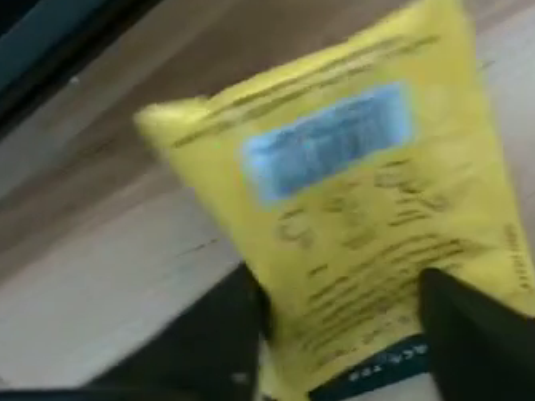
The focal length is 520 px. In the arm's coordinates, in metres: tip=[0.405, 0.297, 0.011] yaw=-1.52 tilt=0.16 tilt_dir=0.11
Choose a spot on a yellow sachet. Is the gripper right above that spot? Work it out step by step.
Yellow sachet: pixel (344, 186)
Spot straight below the gripper: (349, 288)
Gap right in the image ≈ -0.003 m
Gap up in the image ≈ 0.026 m
Image right, in the arm's axes = (cos(yaw), sin(yaw)) = (cos(-1.52), sin(-1.52)) = (0.051, -0.999)
Image up, in the arm's axes = (-sin(yaw), cos(yaw)) = (0.999, 0.051)
Move = gap right × image right + gap up × image up = -0.003 × (0.051, -0.999) + 0.026 × (0.999, 0.051) = (0.026, 0.004) m
Target = tip + move = (0.405, 0.297) + (0.026, 0.004) = (0.431, 0.301) m
Distance to move = √(0.026² + 0.004²) = 0.026 m
Lined up (within 0.02 m)? 0.026 ≥ 0.02, so no
